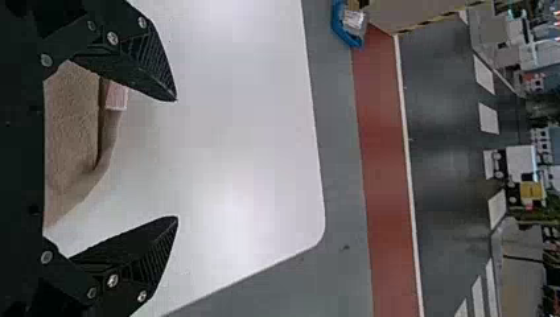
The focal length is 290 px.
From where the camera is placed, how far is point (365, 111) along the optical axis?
223.7cm

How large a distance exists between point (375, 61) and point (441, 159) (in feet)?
6.002

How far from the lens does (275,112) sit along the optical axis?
1.339ft

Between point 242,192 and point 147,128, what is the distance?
132mm

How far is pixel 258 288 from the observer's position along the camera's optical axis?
138.5 centimetres

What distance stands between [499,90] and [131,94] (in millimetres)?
9491

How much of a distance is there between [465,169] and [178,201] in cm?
499.3

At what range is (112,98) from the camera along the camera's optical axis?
0.233m

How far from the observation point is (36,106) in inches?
4.07

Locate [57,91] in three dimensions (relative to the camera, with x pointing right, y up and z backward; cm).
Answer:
(-17.0, 4.9, -21.2)

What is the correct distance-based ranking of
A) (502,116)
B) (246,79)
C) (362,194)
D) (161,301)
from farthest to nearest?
(502,116), (362,194), (246,79), (161,301)

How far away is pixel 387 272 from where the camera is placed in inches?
90.64

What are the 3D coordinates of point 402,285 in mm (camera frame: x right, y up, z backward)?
(1027, -1121, -2482)

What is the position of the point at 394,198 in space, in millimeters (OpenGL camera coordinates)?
(960, -362, -2499)

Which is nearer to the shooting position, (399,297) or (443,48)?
(399,297)

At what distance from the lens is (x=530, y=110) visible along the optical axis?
1118.2 cm

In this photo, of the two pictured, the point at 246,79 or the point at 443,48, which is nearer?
the point at 246,79

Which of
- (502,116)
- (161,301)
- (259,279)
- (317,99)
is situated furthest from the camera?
(502,116)

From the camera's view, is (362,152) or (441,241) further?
(441,241)

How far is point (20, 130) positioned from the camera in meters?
0.100

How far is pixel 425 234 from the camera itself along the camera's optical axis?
296.2 centimetres

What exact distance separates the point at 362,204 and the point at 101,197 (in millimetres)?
2010

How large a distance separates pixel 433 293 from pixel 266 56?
3.446 metres
